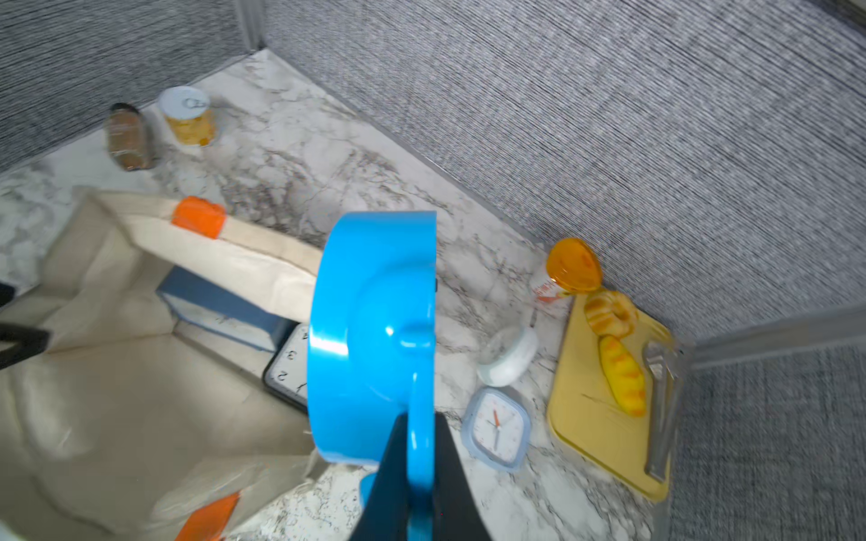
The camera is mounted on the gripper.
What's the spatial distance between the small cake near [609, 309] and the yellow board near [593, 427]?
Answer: 8 inches
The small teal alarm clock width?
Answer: 4 inches
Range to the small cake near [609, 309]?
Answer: 23 inches
